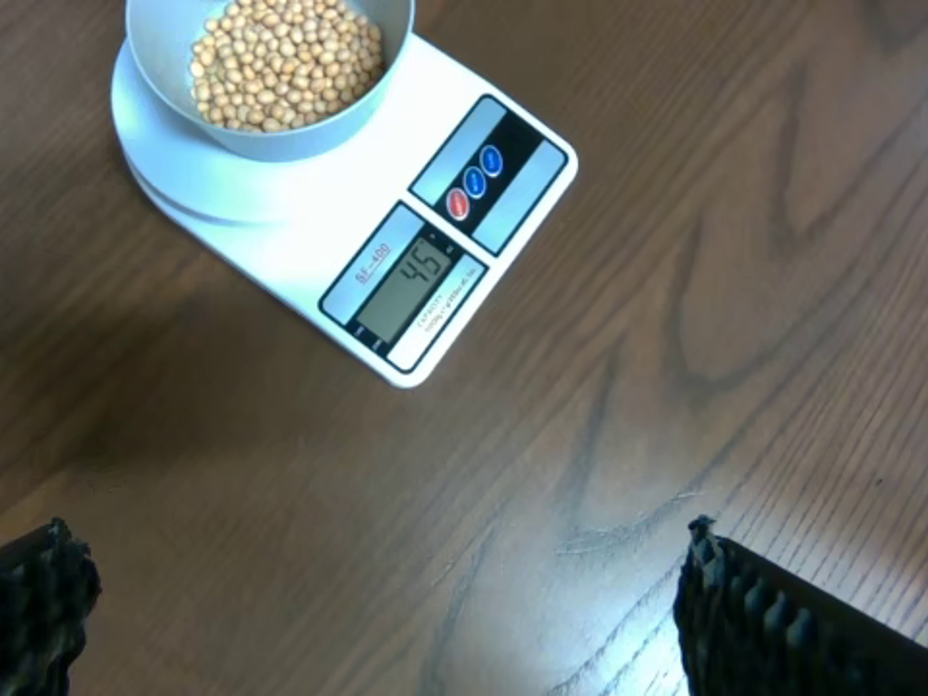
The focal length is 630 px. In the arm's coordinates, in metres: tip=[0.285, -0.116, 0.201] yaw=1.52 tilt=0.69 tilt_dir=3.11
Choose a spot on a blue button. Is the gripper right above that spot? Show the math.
Blue button: pixel (472, 180)
Where the gripper would land: (393, 520)
Offset right in the picture: about 0.040 m
Offset up in the picture: about 0.164 m
Picture right, in the arm's axes = (cos(yaw), sin(yaw)) = (cos(1.52), sin(1.52)) = (0.051, 0.999)
Picture up, in the arm's axes = (-sin(yaw), cos(yaw)) = (-0.999, 0.051)
Move = offset right * picture right + offset up * picture up = 0.040 * (0.051, 0.999) + 0.164 * (-0.999, 0.051) = (-0.162, 0.048) m
Target = tip + move = (0.285, -0.116) + (-0.162, 0.048) = (0.123, -0.068) m
Distance to move = sqrt((-0.162)^2 + 0.048^2) = 0.169 m
Lined up (within 0.02 m)? 0.169 >= 0.02, so no
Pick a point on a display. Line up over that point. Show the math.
Display: pixel (420, 269)
Where the gripper would land: (393, 520)
Offset right in the picture: about 0.013 m
Offset up in the picture: about 0.118 m
Picture right, in the arm's axes = (cos(yaw), sin(yaw)) = (cos(1.52), sin(1.52)) = (0.051, 0.999)
Picture up, in the arm's axes = (-sin(yaw), cos(yaw)) = (-0.999, 0.051)
Move = offset right * picture right + offset up * picture up = 0.013 * (0.051, 0.999) + 0.118 * (-0.999, 0.051) = (-0.117, 0.019) m
Target = tip + move = (0.285, -0.116) + (-0.117, 0.019) = (0.168, -0.097) m
Distance to move = sqrt((-0.117)^2 + 0.019^2) = 0.119 m
Lined up before moving (within 0.02 m)? 0.119 >= 0.02, so no
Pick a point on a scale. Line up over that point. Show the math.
Scale: pixel (377, 231)
Where the gripper would land: (393, 520)
Offset right in the picture: about -0.008 m
Offset up in the picture: about 0.137 m
Picture right, in the arm's axes = (cos(yaw), sin(yaw)) = (cos(1.52), sin(1.52)) = (0.051, 0.999)
Picture up, in the arm's axes = (-sin(yaw), cos(yaw)) = (-0.999, 0.051)
Move = offset right * picture right + offset up * picture up = -0.008 * (0.051, 0.999) + 0.137 * (-0.999, 0.051) = (-0.137, -0.001) m
Target = tip + move = (0.285, -0.116) + (-0.137, -0.001) = (0.148, -0.117) m
Distance to move = sqrt((-0.137)^2 + (-0.001)^2) = 0.137 m
Lined up before moving (within 0.02 m)? 0.137 >= 0.02, so no
